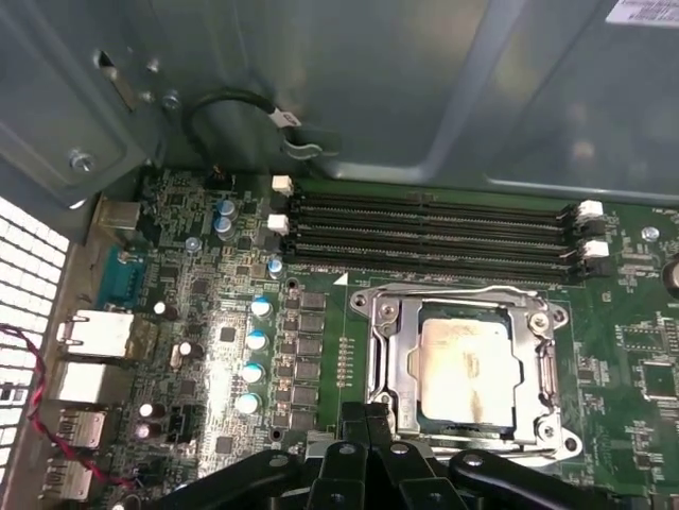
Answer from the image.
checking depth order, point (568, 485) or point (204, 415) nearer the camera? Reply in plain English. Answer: Of point (568, 485) and point (204, 415), the shallower in depth is point (568, 485).
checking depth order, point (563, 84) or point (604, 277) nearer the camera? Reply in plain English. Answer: Of point (563, 84) and point (604, 277), the shallower in depth is point (563, 84).
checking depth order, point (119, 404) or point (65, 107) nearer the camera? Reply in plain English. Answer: Of point (119, 404) and point (65, 107), the shallower in depth is point (65, 107).
